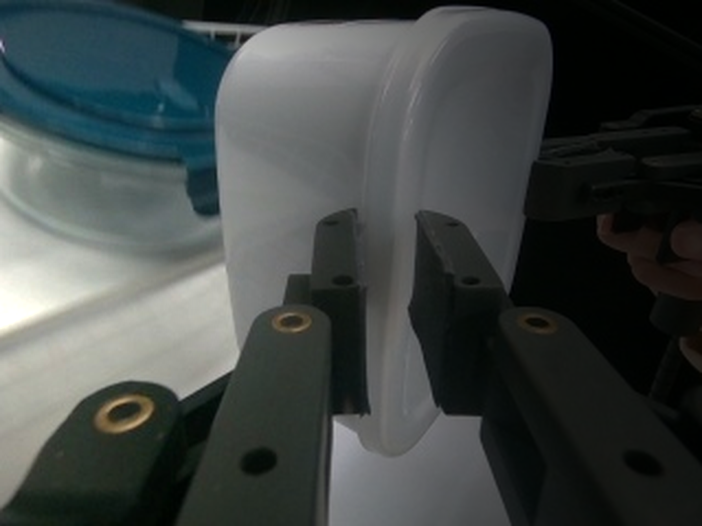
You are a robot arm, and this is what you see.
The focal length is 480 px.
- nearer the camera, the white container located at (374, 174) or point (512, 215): the white container located at (374, 174)
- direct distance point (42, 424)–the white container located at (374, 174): 33 cm
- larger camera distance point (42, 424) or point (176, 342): point (176, 342)
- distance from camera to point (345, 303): 8 cm
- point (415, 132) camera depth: 11 cm
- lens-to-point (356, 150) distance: 13 cm
